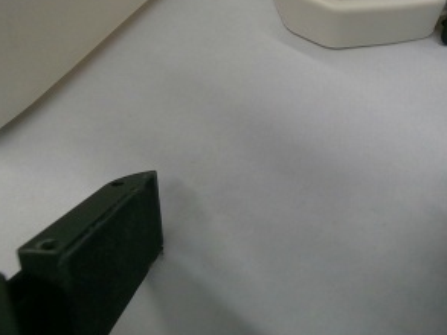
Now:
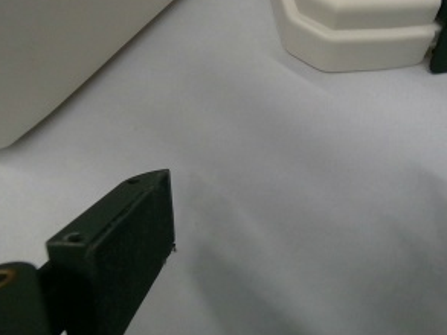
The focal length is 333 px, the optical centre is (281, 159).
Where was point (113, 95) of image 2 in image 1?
[103, 81]
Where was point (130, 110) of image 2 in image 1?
[122, 96]
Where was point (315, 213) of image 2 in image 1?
[332, 195]
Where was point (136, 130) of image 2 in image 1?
[130, 116]
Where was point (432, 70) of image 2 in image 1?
[444, 42]
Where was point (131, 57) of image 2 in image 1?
[122, 42]
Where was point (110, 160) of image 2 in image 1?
[102, 150]
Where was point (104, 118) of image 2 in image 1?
[94, 105]
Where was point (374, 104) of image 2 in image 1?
[386, 79]
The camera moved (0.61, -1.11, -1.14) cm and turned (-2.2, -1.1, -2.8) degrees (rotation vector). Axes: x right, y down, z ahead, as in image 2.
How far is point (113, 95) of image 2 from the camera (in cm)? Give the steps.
Match in image 1: (103, 81)
Lens distortion: small
Without the rotation = (103, 81) rotated by (2.2, 1.1, 2.8) degrees = (114, 60)
Shift in y = 60 − 95 = -35 px
Pixels from centre = 60 − 159 = -99 px
Depth = (focal length × move down − pixels from centre × move ahead) / shift = (333 × (-1.11) − (-99) × (-1.14)) / (-35) = (-369.63 − 112.86) / (-35) = -482.49 / (-35) = 13.8 cm
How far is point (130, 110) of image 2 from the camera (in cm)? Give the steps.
Match in image 1: (122, 96)
Lens distortion: small
Without the rotation = (122, 96) rotated by (2.2, 1.1, 2.8) degrees = (132, 76)
Shift in y = 76 − 110 = -34 px
Pixels from centre = 76 − 159 = -83 px
Depth = (focal length × move down − pixels from centre × move ahead) / shift = (333 × (-1.11) − (-83) × (-1.14)) / (-34) = (-369.63 − 94.62) / (-34) = -464.25 / (-34) = 13.7 cm
